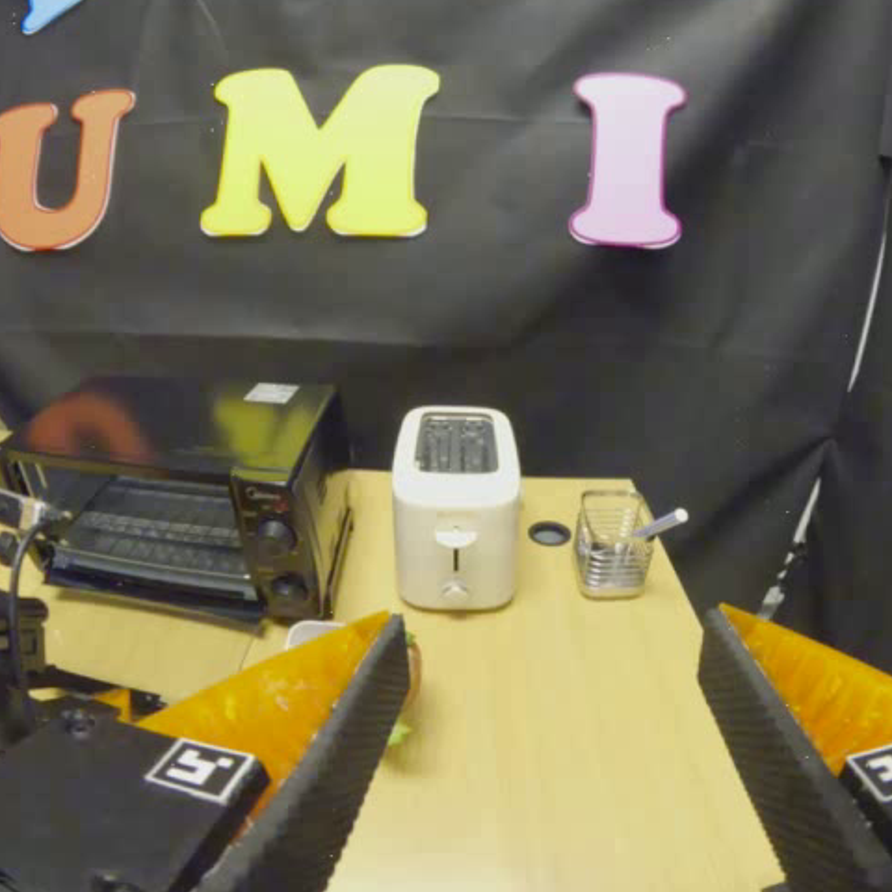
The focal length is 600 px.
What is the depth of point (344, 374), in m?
0.882
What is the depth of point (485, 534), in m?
0.522
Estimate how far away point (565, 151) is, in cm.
80.1
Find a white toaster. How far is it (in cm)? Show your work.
Location: (456, 448)
Opposite edges: (393, 508), (519, 508)
Size in the image = 519 - 393 = 126 px
True size ≈ 11.2 cm
Distance from the camera = focal length · true size / size in the image = 600 · 11.2 / 126 = 53.3 cm
